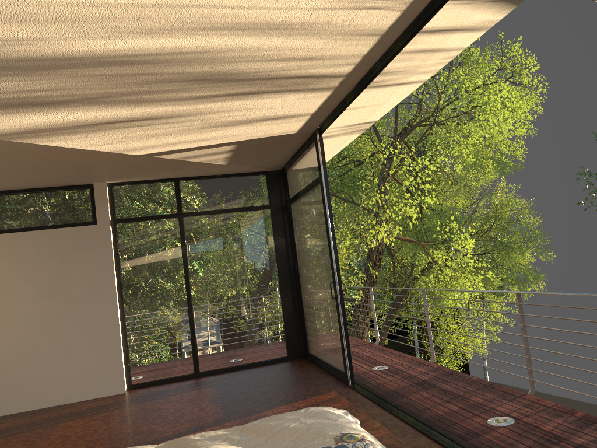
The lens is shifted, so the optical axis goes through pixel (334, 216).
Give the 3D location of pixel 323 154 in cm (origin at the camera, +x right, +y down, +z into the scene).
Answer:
(-11, -62, 517)

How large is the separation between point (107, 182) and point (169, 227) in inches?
35.7

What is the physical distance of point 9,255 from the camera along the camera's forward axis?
579 centimetres

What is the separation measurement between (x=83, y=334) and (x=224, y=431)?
15.1 ft

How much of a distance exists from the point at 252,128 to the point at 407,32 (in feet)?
5.61

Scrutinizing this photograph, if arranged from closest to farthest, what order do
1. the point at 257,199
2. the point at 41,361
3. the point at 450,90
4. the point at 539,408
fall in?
the point at 539,408 → the point at 41,361 → the point at 257,199 → the point at 450,90

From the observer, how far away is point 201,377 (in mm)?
6272

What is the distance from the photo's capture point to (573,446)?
2859mm

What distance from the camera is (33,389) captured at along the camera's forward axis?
570cm

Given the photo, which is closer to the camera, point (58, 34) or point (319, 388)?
point (58, 34)

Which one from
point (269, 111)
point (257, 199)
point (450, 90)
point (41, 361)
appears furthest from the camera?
point (450, 90)

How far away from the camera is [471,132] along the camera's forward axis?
11.6 metres

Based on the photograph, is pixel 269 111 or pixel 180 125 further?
pixel 269 111

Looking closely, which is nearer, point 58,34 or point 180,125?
point 58,34

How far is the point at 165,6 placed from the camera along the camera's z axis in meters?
2.04

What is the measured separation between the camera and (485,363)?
32.9 m

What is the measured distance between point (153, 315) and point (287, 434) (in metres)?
4.83

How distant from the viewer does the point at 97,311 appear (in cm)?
597

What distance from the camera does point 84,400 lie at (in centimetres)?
583

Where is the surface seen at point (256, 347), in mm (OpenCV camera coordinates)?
(-988, 1669, 6534)

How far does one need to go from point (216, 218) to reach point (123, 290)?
4.57 feet

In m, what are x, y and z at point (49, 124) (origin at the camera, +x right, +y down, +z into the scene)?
(-1.62, -0.52, 2.93)

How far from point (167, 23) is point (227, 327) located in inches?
191
